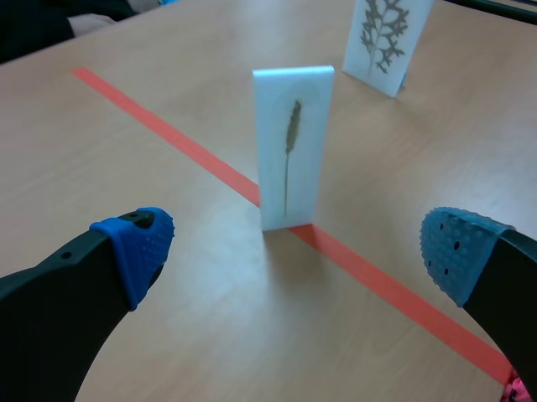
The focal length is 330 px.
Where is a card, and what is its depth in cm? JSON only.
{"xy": [294, 96], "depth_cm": 20.4}
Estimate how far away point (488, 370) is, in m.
0.227
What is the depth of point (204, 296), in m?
0.259
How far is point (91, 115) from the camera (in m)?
0.393
